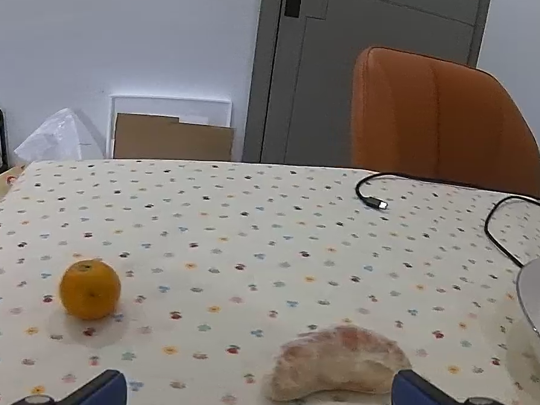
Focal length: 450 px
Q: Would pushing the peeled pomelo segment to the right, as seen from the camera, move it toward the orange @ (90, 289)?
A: no
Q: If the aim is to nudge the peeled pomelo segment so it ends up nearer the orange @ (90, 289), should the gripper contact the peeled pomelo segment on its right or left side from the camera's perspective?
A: right
